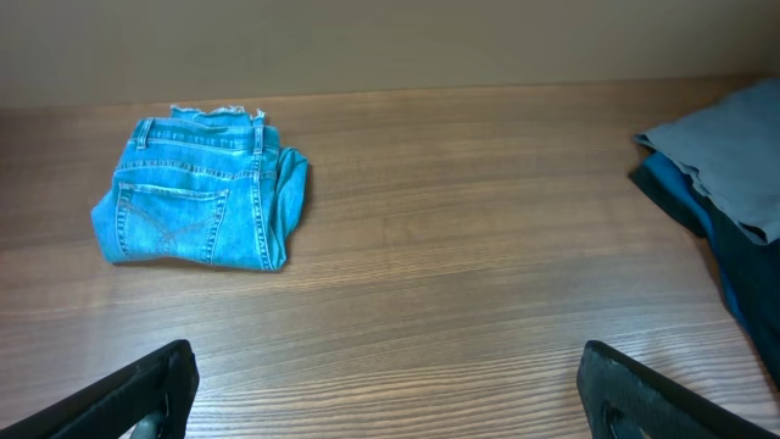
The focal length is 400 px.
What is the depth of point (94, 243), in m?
0.541
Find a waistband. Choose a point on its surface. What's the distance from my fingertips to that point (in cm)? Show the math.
Where the fingertips would meet: pixel (386, 361), depth ≈ 9.5 cm
Waistband: pixel (223, 128), depth ≈ 58.7 cm
Ahead = object depth - fingertip depth = 58.7 - 9.5 = 49.2 cm
Right of the fingertips ≈ -24.8 cm
Down from the fingertips ≈ -17.1 cm
Total distance = √(ahead² + right² + down²) = √(49.2² + (-24.8)² + (-17.1)²) = 57.7 cm
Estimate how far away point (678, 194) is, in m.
0.639
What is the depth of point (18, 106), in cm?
64.7
